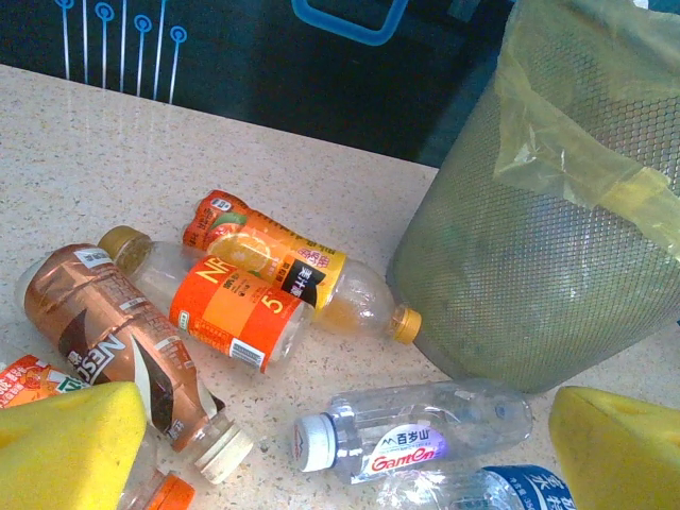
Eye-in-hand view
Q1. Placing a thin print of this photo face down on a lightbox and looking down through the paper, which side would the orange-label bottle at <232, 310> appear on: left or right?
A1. right

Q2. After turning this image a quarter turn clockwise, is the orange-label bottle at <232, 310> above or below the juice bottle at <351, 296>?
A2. above

